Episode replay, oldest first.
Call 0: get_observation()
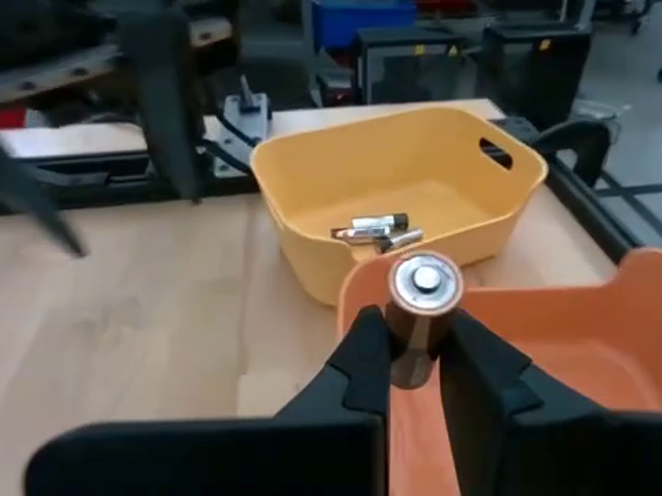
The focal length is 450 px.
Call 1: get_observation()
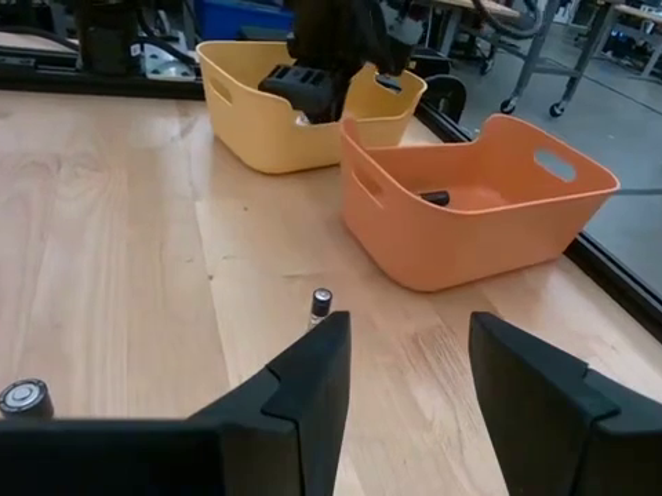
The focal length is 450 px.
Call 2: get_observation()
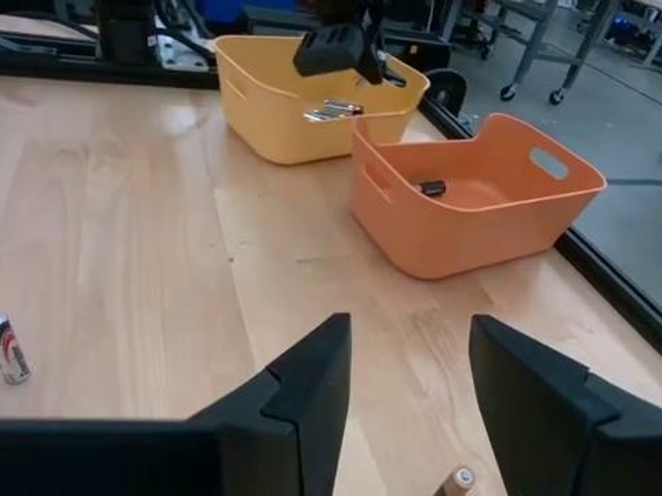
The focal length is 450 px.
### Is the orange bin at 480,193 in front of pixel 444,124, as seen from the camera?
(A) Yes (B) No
A

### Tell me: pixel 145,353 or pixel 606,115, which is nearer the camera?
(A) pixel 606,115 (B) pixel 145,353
B

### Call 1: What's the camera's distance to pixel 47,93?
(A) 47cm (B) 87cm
A

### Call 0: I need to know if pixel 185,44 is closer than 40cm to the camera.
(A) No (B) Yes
B

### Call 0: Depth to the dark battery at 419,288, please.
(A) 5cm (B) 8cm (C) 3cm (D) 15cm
B

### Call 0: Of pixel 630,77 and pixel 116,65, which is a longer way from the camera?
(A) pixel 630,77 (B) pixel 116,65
A

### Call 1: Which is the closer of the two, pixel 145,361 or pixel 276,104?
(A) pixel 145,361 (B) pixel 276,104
A

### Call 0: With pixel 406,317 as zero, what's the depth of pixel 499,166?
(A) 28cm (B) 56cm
A

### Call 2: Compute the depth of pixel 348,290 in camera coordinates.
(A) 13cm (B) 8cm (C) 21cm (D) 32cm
D

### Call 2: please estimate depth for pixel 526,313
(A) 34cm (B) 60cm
A

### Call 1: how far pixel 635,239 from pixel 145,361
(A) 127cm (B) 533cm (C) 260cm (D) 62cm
C

